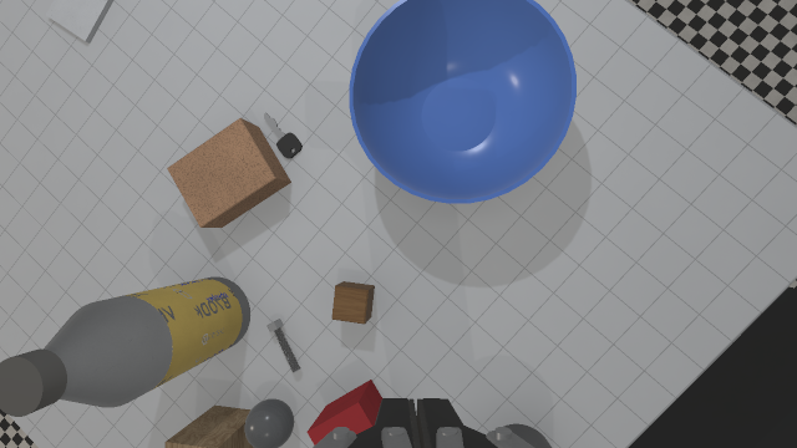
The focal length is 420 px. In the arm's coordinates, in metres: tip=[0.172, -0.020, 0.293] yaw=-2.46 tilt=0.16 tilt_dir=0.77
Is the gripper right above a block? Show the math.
Block: pixel (353, 303)
Where the gripper would land: (440, 301)
Error right in the image ≈ -0.068 m
Error up in the image ≈ 0.001 m
Image right, in the arm's axes = (cos(yaw), sin(yaw)) = (cos(-2.46), sin(-2.46)) = (-0.777, -0.630)
Image up, in the arm's axes = (-sin(yaw), cos(yaw)) = (0.630, -0.777)
Move = error right × image right + error up × image up = -0.068 × (-0.777, -0.630) + 0.001 × (0.630, -0.777) = (0.053, 0.042) m
New position = tip + move = (0.172, -0.020) + (0.053, 0.042) = (0.225, 0.022) m
Distance to move = √(0.053² + 0.042²) = 0.068 m
Lined up (within 0.02 m)? 0.068 ≥ 0.02, so no
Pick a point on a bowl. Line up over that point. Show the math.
Bowl: pixel (462, 96)
Where the gripper would land: (440, 301)
Error right in the image ≈ 0.016 m
Error up in the image ≈ 0.171 m
Image right, in the arm's axes = (cos(yaw), sin(yaw)) = (cos(-2.46), sin(-2.46)) = (-0.777, -0.630)
Image up, in the arm's axes = (-sin(yaw), cos(yaw)) = (0.630, -0.777)
Move = error right × image right + error up × image up = 0.016 × (-0.777, -0.630) + 0.171 × (0.630, -0.777) = (0.095, -0.143) m
New position = tip + move = (0.172, -0.020) + (0.095, -0.143) = (0.267, -0.163) m
Distance to move = √(0.095² + (-0.143)²) = 0.172 m
Already lined up (within 0.02 m)? 0.172 ≥ 0.02, so no
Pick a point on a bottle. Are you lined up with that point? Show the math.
Bottle: pixel (127, 346)
Where the gripper would land: (440, 301)
Error right in the image ≈ -0.177 m
Error up in the image ≈ -0.009 m
Image right, in the arm's axes = (cos(yaw), sin(yaw)) = (cos(-2.46), sin(-2.46)) = (-0.777, -0.630)
Image up, in the arm's axes = (-sin(yaw), cos(yaw)) = (0.630, -0.777)
Move = error right × image right + error up × image up = -0.177 × (-0.777, -0.630) + (-0.009) × (0.630, -0.777) = (0.132, 0.119) m
New position = tip + move = (0.172, -0.020) + (0.132, 0.119) = (0.304, 0.099) m
Distance to move = √(0.132² + 0.119²) = 0.178 m
Lined up (within 0.02 m)? 0.178 ≥ 0.02, so no
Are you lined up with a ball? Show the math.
Ball: pixel (269, 423)
Where the gripper would land: (440, 301)
Error right in the image ≈ -0.134 m
Error up in the image ≈ -0.096 m
Image right, in the arm's axes = (cos(yaw), sin(yaw)) = (cos(-2.46), sin(-2.46)) = (-0.777, -0.630)
Image up, in the arm's axes = (-sin(yaw), cos(yaw)) = (0.630, -0.777)
Move = error right × image right + error up × image up = -0.134 × (-0.777, -0.630) + (-0.096) × (0.630, -0.777) = (0.044, 0.159) m
New position = tip + move = (0.172, -0.020) + (0.044, 0.159) = (0.216, 0.139) m
Distance to move = √(0.044² + 0.159²) = 0.165 m
Lined up (within 0.02 m)? 0.165 ≥ 0.02, so no
